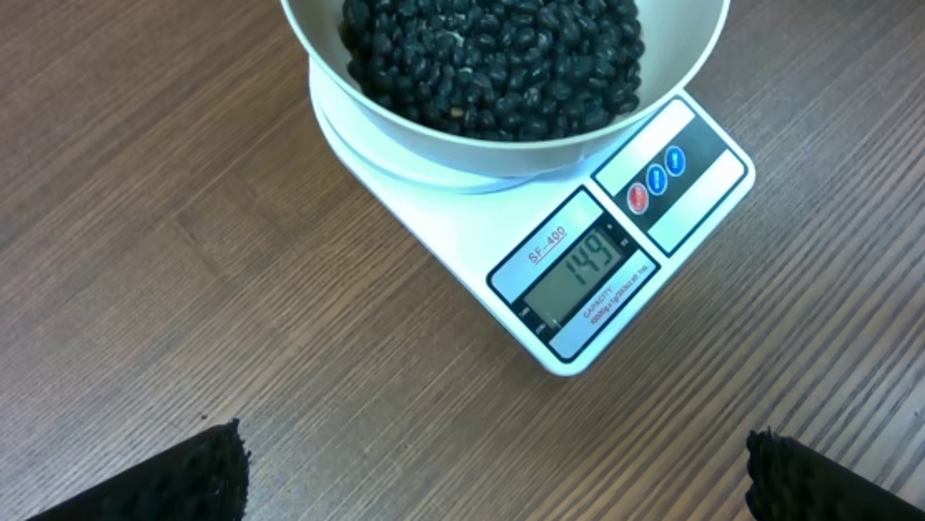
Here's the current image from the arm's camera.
If the gripper were to line up with the display at (566, 285), would it shift left or right? My answer: right.
Left or right: where is the scale at (566, 242) relative to the jaws? From what I can see, right.
Forward gap along the gripper's axis between gripper tips and the scale at (566, 242)? Roughly 6 inches.
How far forward along the approach axis does the display at (566, 285) sit relative to the gripper's fingertips? 6 inches ahead.
